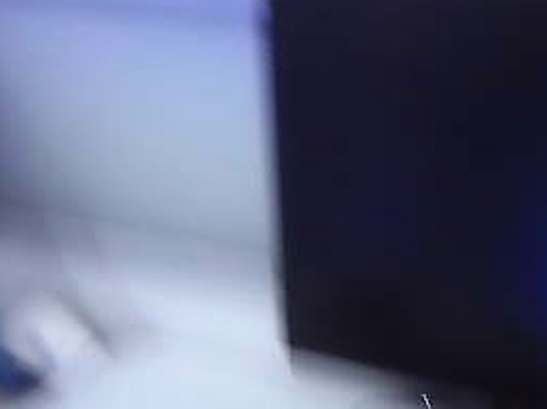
Need depth of pixel (124, 73) from the camera. In m, please. A rough figure will do. 0.90
Compute the depth of pixel (145, 225) in camera coordinates. In m, please. A rough figure will do. 0.96
Can you tell if pixel (528, 26) is closer to the camera than pixel (124, 335)? Yes or no? yes
Quick one: depth of pixel (37, 140)? In m, please. A rough figure will do. 1.00
Please tell me whether pixel (26, 249) or pixel (304, 268) is farther from the camera. pixel (26, 249)
What is the distance between pixel (26, 249) and pixel (304, 268), measured point to point? In m, please. A rough figure will do. 0.42
How far are pixel (528, 26) and pixel (124, 73) from each other? In m, please. A rough figure will do. 0.44
